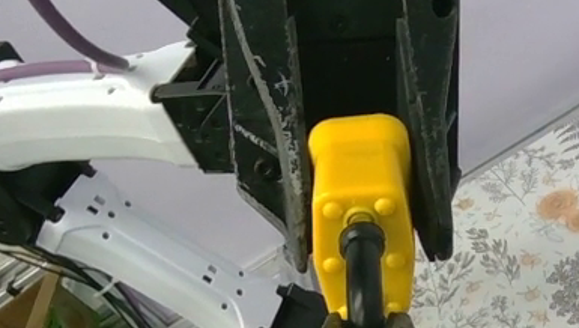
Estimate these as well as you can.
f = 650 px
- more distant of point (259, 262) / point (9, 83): Point (259, 262)
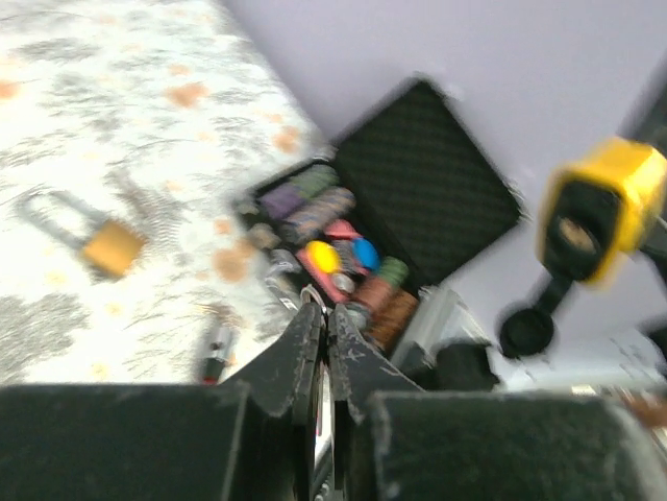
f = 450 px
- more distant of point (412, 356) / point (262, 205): Point (412, 356)
